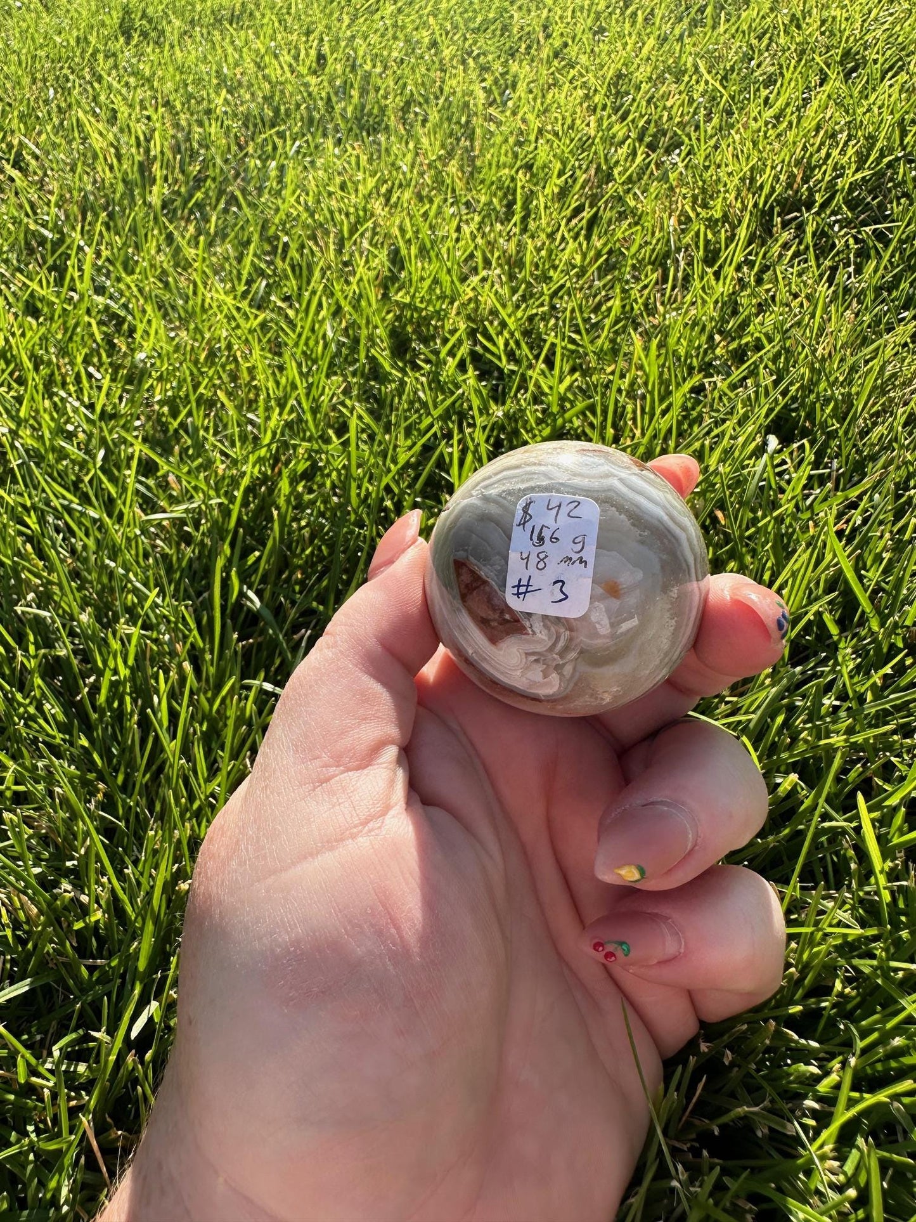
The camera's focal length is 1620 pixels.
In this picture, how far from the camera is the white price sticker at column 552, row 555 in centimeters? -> Close to 27.4 centimeters.
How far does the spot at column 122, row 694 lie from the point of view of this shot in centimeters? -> Maybe 33.2 centimeters.
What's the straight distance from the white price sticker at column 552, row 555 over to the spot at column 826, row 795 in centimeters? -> Around 8.7 centimeters.
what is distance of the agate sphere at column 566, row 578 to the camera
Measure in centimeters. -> 27.3 centimeters.
